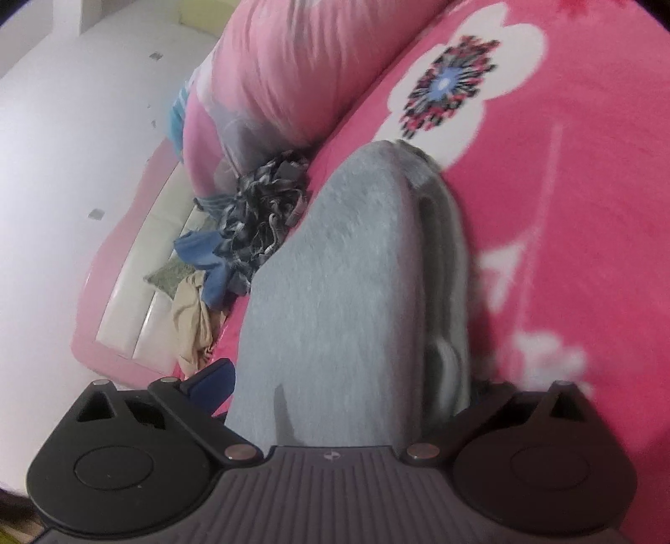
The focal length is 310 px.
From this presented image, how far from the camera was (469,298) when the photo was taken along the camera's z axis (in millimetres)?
137

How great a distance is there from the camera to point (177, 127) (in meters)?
0.685

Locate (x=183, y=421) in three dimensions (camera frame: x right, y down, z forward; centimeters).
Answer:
(-3.6, 3.2, 6.5)

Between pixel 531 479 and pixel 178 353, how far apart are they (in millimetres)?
893

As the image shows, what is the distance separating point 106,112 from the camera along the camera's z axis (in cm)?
122.5

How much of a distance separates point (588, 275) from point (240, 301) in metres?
0.616

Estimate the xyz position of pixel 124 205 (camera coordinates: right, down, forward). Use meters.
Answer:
(-1.011, -0.410, 1.245)

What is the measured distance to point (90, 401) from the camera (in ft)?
0.211

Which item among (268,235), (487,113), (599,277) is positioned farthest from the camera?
(268,235)

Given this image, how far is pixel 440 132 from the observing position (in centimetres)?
22.8

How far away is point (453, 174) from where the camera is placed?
19.5 centimetres

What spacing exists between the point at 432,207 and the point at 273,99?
44.6 centimetres

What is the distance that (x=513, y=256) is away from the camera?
12.9cm

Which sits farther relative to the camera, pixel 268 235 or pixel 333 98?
pixel 268 235

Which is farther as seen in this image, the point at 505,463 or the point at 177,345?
the point at 177,345

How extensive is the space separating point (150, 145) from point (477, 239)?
1.758 metres

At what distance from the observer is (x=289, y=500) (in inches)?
1.72
